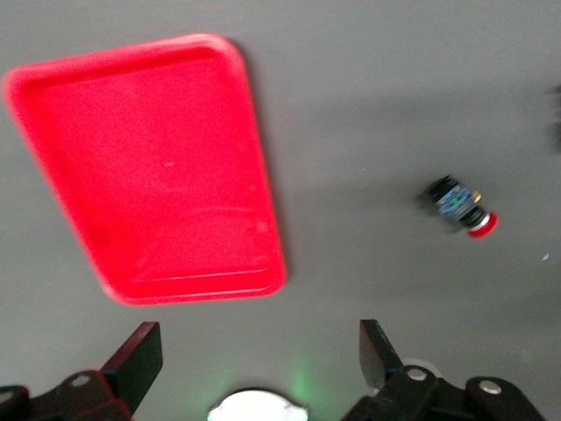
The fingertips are 27.7 cm off the work surface.
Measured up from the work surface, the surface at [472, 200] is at 2.5 cm.
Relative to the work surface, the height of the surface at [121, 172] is 0.0 cm.
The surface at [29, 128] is 2.6 cm above the work surface.
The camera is 39.0 cm above the work surface.
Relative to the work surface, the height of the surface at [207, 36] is 2.2 cm.
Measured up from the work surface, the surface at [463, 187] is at 1.5 cm.
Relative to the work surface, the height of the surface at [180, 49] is 1.9 cm.
